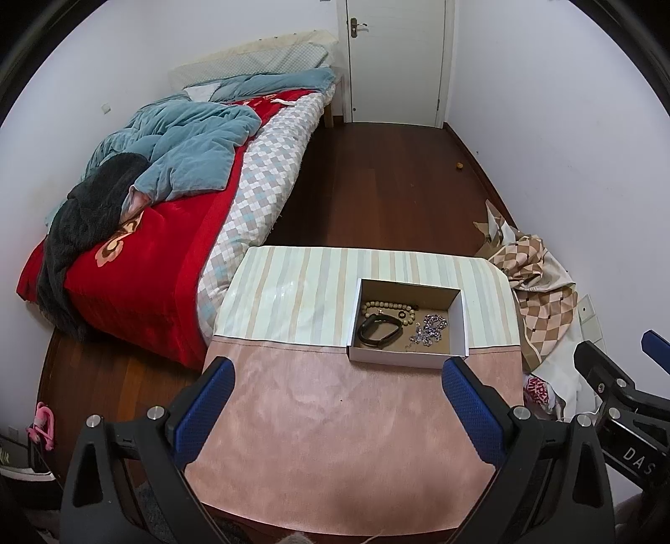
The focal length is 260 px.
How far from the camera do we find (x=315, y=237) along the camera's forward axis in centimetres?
119.7

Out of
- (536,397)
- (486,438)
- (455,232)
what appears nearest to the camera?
(486,438)

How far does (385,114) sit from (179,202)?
206.5 centimetres

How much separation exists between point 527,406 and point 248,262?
973mm

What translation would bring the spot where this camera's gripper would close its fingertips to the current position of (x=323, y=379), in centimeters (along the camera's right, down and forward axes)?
(-2.2, 11.9, 26.4)

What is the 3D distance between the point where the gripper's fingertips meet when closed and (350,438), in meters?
0.29

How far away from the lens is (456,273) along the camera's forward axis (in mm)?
495

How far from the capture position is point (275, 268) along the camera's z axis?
1.733ft

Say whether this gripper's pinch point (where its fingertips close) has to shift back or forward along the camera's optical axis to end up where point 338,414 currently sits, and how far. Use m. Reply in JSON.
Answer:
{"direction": "forward", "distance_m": 0.230}

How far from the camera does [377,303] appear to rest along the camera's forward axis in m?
0.46

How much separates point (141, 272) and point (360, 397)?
0.54 metres

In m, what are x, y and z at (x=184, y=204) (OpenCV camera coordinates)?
(-0.430, -0.224, 0.607)

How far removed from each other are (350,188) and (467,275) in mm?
1086

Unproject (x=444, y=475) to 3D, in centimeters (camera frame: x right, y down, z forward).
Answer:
(16.6, 29.5, 28.8)

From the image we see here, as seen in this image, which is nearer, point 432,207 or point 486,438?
point 486,438

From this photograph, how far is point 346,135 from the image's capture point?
1856 mm

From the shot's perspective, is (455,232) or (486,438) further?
(455,232)

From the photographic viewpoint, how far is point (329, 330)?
17.47 inches

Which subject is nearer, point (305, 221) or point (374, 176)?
point (305, 221)

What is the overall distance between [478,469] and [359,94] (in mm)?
2467

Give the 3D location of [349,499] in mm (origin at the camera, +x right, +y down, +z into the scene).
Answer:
(18, 317, 281)

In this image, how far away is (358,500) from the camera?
0.915ft

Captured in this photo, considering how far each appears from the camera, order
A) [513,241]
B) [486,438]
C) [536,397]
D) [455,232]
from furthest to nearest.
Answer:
[455,232] > [513,241] > [536,397] > [486,438]

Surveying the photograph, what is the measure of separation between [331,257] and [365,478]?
42.1 centimetres

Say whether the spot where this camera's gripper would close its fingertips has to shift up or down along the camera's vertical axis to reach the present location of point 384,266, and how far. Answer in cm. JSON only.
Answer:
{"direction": "up", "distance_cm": 7.1}

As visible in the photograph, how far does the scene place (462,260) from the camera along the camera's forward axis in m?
0.51

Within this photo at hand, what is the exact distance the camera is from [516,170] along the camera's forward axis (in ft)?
3.31
